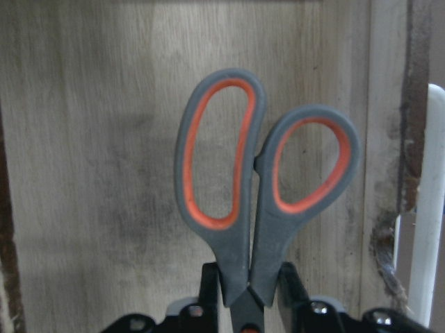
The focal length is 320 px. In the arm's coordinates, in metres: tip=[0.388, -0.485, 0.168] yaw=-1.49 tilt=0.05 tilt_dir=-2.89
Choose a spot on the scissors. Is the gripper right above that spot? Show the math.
Scissors: at (264, 187)
Where the gripper would land: (247, 283)
Error right in the image ≈ 0.006 m
Error up in the image ≈ 0.053 m
Image right, in the arm's axes = (cos(yaw), sin(yaw)) = (cos(-1.49), sin(-1.49)) = (0.081, -0.997)
Image up, in the arm's axes = (-sin(yaw), cos(yaw)) = (0.997, 0.081)
Move = error right × image right + error up × image up = 0.006 × (0.081, -0.997) + 0.053 × (0.997, 0.081) = (0.053, -0.002) m
Target = tip + move = (0.388, -0.485) + (0.053, -0.002) = (0.441, -0.487) m
Length of the move = √(0.053² + (-0.002)²) = 0.053 m
Lined up (within 0.02 m)? 0.053 ≥ 0.02, so no
